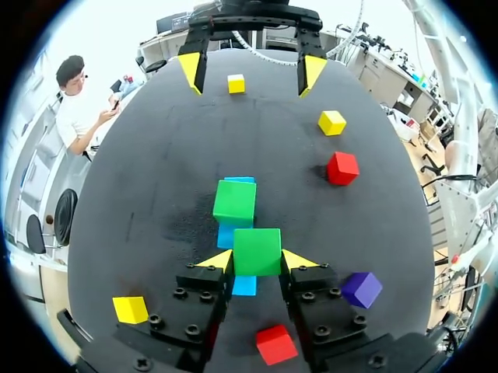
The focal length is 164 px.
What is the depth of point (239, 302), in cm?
13.7
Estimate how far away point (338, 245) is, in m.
0.165
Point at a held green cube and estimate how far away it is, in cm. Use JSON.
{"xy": [257, 250], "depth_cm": 10.0}
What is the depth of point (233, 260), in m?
0.098
